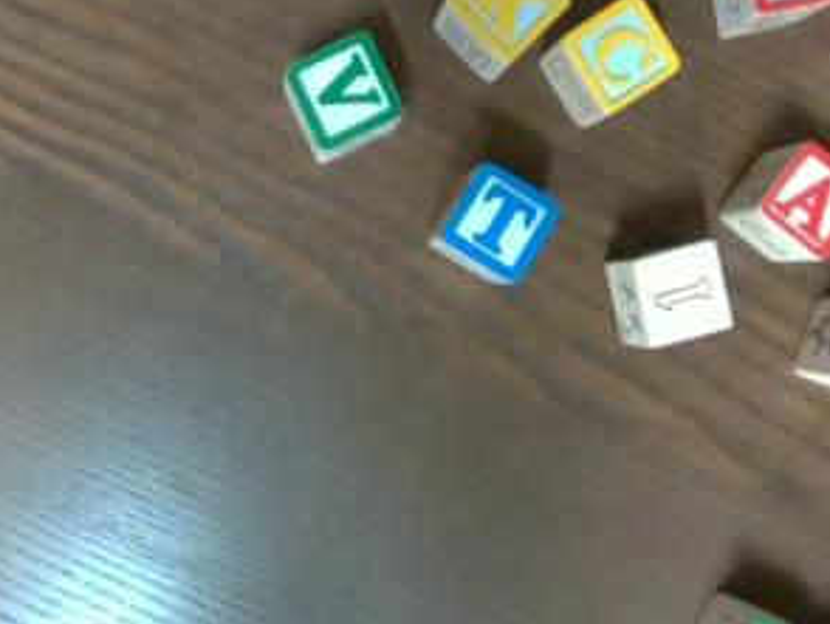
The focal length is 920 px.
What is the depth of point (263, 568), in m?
0.340
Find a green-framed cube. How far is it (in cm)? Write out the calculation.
Pixel: (345, 100)
Opposite edges: (320, 49), (367, 142)
Size in the image = sqrt((367 - 320)^2 + (142 - 49)^2) = 104 px
Real size: about 3.3 cm
Distance = focal length * real size / size in the image = 920 * 3.3 / 104 = 29.2 cm
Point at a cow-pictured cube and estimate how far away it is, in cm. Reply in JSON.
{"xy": [797, 207], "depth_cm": 30.2}
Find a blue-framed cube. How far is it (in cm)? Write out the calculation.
Pixel: (495, 227)
Opposite edges: (469, 270), (522, 182)
Size in the image = sqrt((522 - 469)^2 + (270 - 182)^2) = 103 px
Real size: about 3.3 cm
Distance = focal length * real size / size in the image = 920 * 3.3 / 103 = 29.5 cm
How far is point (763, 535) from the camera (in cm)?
34.3
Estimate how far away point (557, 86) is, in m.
0.320
